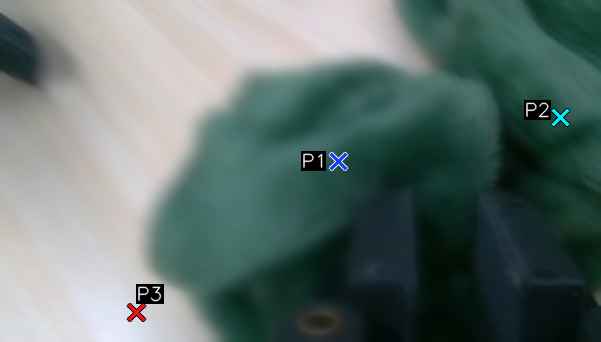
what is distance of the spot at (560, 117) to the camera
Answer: 4.8 inches
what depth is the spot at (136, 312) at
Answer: 6.8 inches
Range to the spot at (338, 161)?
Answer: 3.7 inches
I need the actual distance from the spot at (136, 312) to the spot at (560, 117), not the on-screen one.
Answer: 5.1 inches
